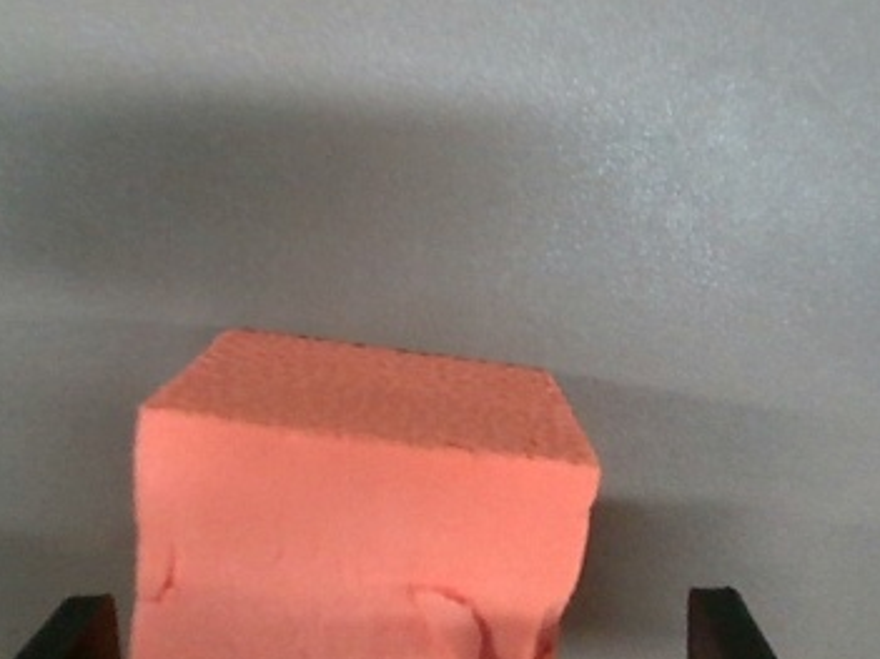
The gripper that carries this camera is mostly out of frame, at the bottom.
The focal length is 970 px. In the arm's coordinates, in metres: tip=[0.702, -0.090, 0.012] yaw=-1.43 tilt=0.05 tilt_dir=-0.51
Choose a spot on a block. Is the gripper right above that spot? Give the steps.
Block: at (347, 627)
Going straight down, the gripper lands at: (408, 632)
Offset right in the picture ≈ -0.007 m
Offset up in the picture ≈ 0.016 m
Picture right, in the arm's axes = (cos(yaw), sin(yaw)) = (cos(-1.43), sin(-1.43)) = (0.140, -0.990)
Picture up, in the arm's axes = (-sin(yaw), cos(yaw)) = (0.990, 0.140)
Move = offset right * picture right + offset up * picture up = -0.007 * (0.140, -0.990) + 0.016 * (0.990, 0.140) = (0.015, 0.009) m
Goal = tip + move = (0.702, -0.090) + (0.015, 0.009) = (0.717, -0.081) m
Distance to move = sqrt(0.015^2 + 0.009^2) = 0.017 m
Lined up (within 0.02 m)? 0.017 < 0.02, so yes
